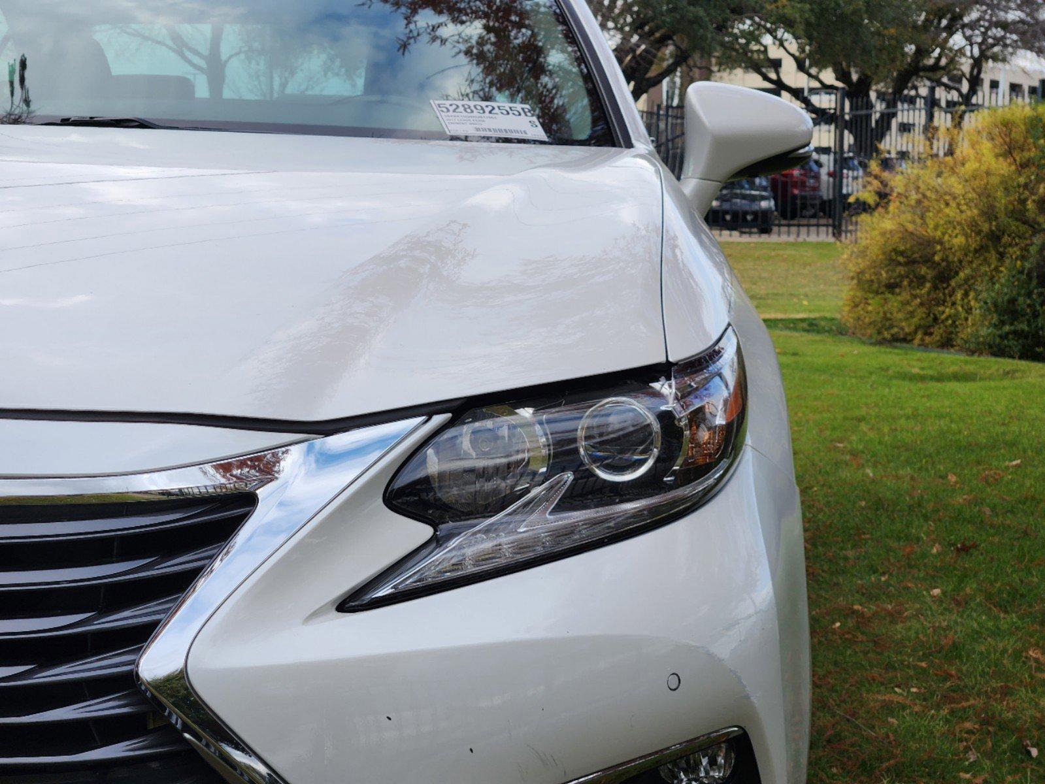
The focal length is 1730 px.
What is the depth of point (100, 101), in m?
2.517
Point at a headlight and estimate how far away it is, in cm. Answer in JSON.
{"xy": [564, 473], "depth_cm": 177.7}
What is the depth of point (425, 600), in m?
1.688
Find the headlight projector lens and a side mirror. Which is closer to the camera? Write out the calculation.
Headlight projector lens: pixel (619, 439), depth ≈ 178.6 cm
Side mirror: pixel (738, 138), depth ≈ 261.1 cm
Compare the depths: 178.6 < 261.1
Closer to the camera: headlight projector lens
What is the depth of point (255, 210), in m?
1.990
